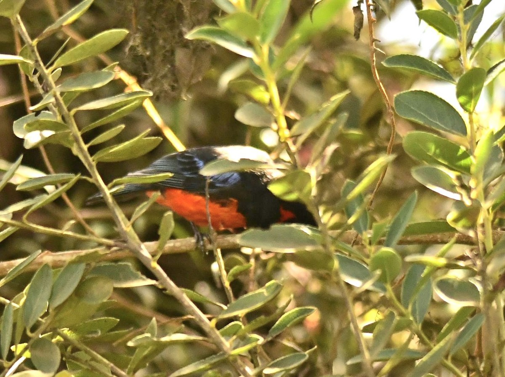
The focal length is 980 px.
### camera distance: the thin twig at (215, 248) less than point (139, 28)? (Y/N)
Y

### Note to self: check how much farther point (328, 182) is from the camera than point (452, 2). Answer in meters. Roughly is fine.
Just about 0.46 m.

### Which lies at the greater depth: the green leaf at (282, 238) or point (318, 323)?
My answer is point (318, 323).

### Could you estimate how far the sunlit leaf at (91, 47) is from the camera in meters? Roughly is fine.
Approximately 0.70 m.

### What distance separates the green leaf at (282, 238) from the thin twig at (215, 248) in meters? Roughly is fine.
Close to 0.20 m.

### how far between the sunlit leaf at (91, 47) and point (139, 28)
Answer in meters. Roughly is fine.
Just about 0.32 m.

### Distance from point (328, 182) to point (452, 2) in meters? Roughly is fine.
approx 0.48 m

